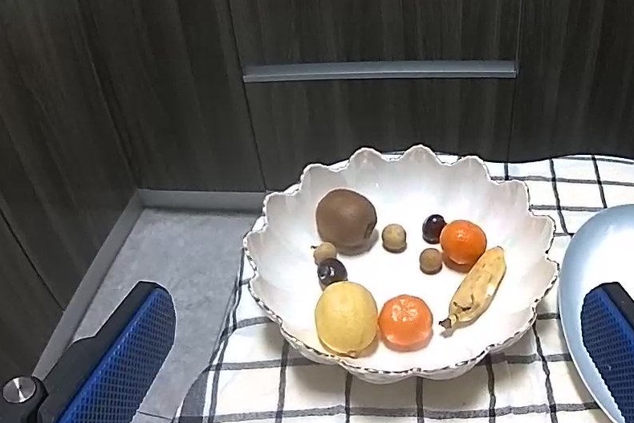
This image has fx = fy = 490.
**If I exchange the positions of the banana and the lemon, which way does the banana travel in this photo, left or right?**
left

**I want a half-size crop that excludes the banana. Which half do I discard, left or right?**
right

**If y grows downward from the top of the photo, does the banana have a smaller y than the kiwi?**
no

